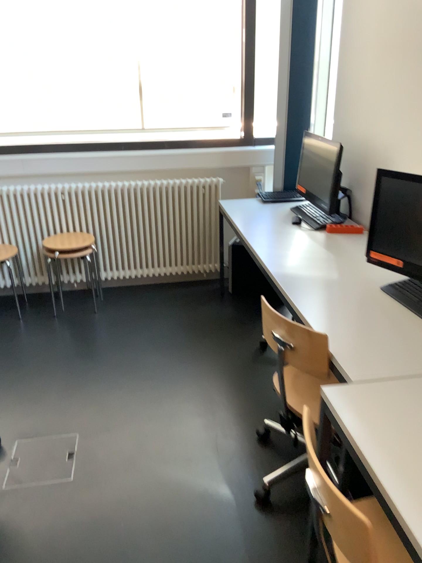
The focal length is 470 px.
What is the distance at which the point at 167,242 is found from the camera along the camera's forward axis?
366cm

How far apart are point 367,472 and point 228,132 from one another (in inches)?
118

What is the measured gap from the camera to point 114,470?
1.99 meters

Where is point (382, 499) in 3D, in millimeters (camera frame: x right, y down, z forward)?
(364, 473, 992)

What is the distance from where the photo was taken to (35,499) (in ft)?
6.11

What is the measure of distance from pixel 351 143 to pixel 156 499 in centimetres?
216

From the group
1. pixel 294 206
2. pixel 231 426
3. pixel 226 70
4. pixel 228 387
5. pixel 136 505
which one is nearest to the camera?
pixel 136 505

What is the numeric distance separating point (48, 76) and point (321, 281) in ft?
8.28

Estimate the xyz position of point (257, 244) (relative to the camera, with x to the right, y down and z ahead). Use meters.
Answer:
(0.24, -0.16, 2.43)

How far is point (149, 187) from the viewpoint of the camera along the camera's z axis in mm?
3441

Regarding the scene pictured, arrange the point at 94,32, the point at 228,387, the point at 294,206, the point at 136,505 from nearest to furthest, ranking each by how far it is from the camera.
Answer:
the point at 136,505 < the point at 228,387 < the point at 294,206 < the point at 94,32

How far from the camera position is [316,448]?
1396 mm

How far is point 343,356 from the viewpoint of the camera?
4.83 feet

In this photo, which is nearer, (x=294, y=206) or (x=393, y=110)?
(x=393, y=110)

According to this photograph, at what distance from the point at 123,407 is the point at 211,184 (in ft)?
5.99

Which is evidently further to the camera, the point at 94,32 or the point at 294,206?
the point at 94,32

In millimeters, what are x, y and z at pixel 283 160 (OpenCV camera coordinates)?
(516, -807, 3301)

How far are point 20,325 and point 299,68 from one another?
254 cm

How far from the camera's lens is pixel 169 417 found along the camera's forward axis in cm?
230

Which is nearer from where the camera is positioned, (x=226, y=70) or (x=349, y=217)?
(x=349, y=217)

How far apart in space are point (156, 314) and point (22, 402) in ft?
3.65

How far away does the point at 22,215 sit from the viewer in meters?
3.38

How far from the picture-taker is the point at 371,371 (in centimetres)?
139
